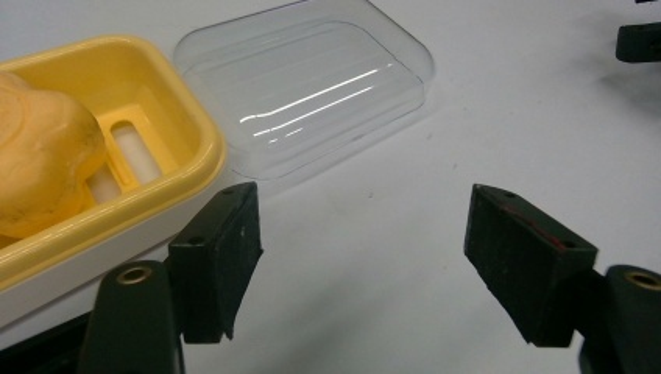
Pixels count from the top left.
Prompt: i need the depth for the point at 547,354
Response: 19cm.

Prompt: How far is the point at 507,331 from where the picture was taken?
Response: 20cm.

